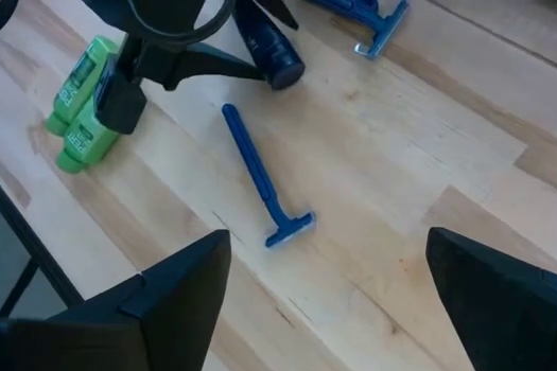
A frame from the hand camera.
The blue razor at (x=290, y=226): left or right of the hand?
left
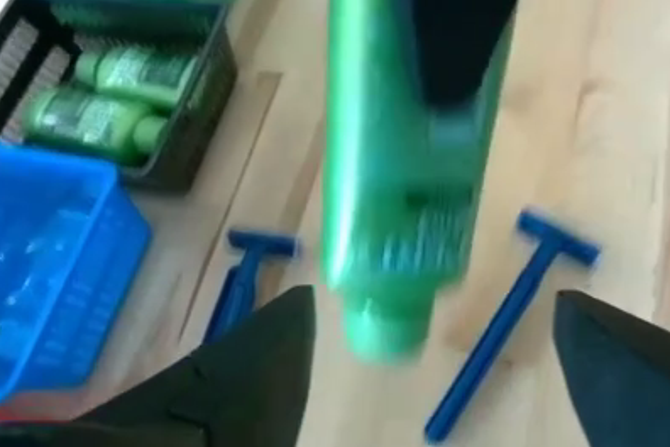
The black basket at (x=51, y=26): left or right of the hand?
left
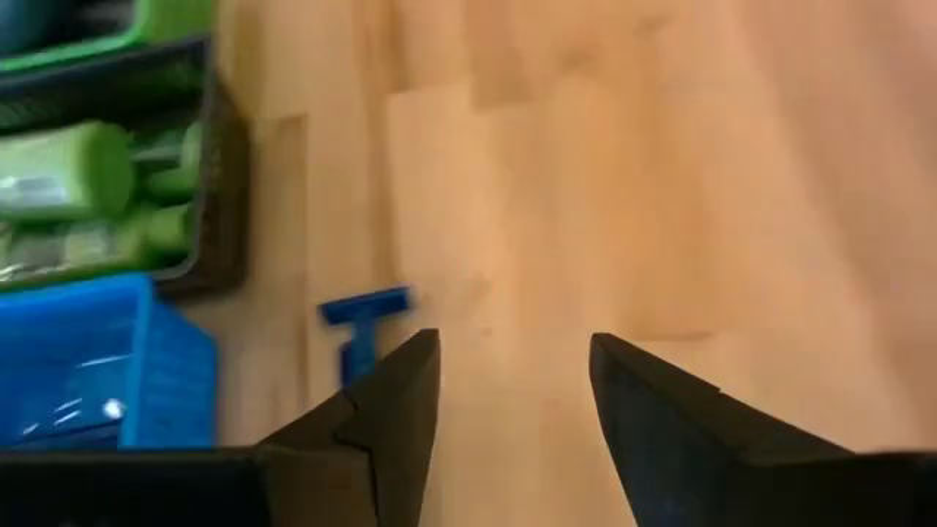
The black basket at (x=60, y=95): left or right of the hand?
left
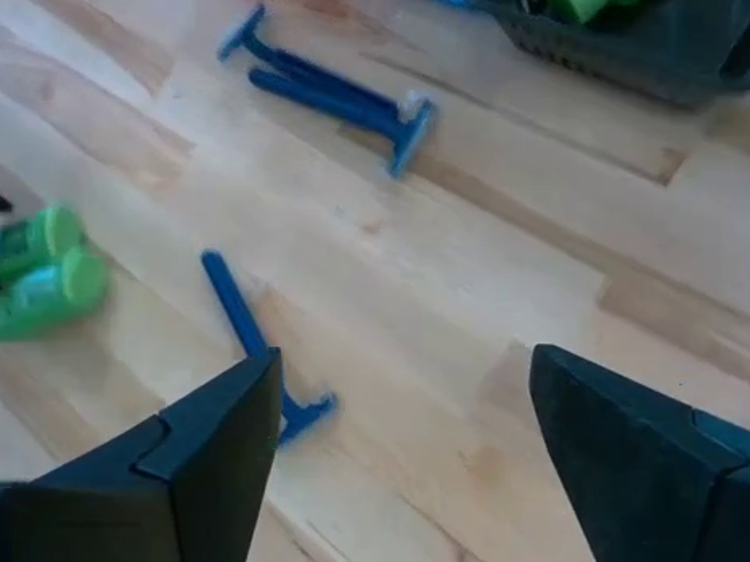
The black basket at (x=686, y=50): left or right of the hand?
right
